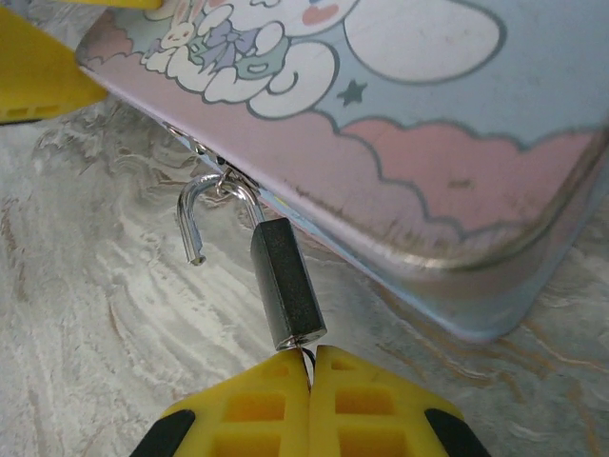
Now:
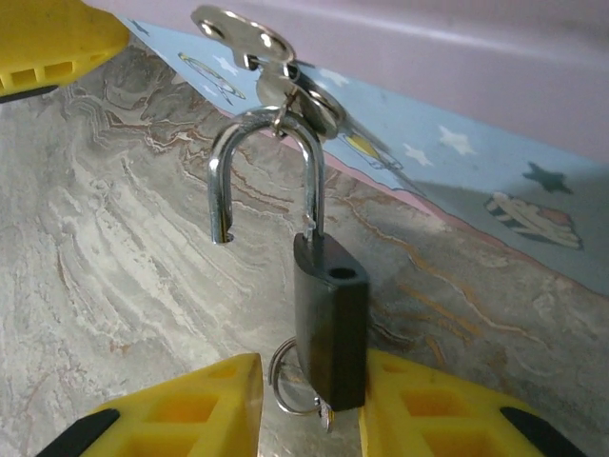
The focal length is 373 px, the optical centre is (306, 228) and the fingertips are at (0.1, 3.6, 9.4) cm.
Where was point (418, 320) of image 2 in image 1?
[490, 357]
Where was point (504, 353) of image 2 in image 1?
[579, 386]
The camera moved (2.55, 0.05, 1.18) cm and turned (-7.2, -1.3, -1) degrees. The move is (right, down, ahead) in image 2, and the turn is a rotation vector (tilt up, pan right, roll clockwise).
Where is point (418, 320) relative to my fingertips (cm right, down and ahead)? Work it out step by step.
In image 1: (490, 357)
Lens distortion: small
Corrected for the turn = (490, 357) rotated by (7.2, 1.3, 1) degrees = (492, 311)
Shift in x = 492 − 418 = 74 px
Pixels from centre = 492 − 306 = 186 px
Depth = (focal length × move right − pixels from centre × move ahead) / shift = (373 × 2.55 − 186 × 1.18) / 74 = (951.15 − 219.48) / 74 = 731.67 / 74 = 9.9 cm
Right of the camera = (x − centre x) × depth / focal length = (418 − 306) × 9.9 / 373 = 3.0 cm
Down from the camera = (y − centre y) × depth / focal length = (320 − 228) × 9.9 / 373 = 2.4 cm
Offset = (right, down, depth) − fingertips = (3.0, 2.4, 9.9) − (0.1, 3.6, 9.4) = (2.9, -1.2, 0.5) cm
If I closed now, would that point be between the fingertips? maybe
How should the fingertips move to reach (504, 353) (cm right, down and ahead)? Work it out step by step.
In image 1: (579, 386)
Lens distortion: small
Corrected for the turn = (579, 386) rotated by (7.2, 1.3, 1) degrees = (577, 340)
Shift in x = 577 − 504 = 73 px
Pixels from centre = 577 − 306 = 271 px
Depth = (focal length × move right − pixels from centre × move ahead) / shift = (373 × 2.55 − 271 × 1.18) / 73 = (951.15 − 319.78) / 73 = 631.37 / 73 = 8.6 cm
Right of the camera = (x − centre x) × depth / focal length = (504 − 306) × 8.6 / 373 = 4.6 cm
Down from the camera = (y − centre y) × depth / focal length = (353 − 228) × 8.6 / 373 = 2.9 cm
Offset = (right, down, depth) − fingertips = (4.6, 2.9, 8.6) − (0.1, 3.6, 9.4) = (4.5, -0.7, -0.8) cm
If I closed now, would that point be between the fingertips? maybe
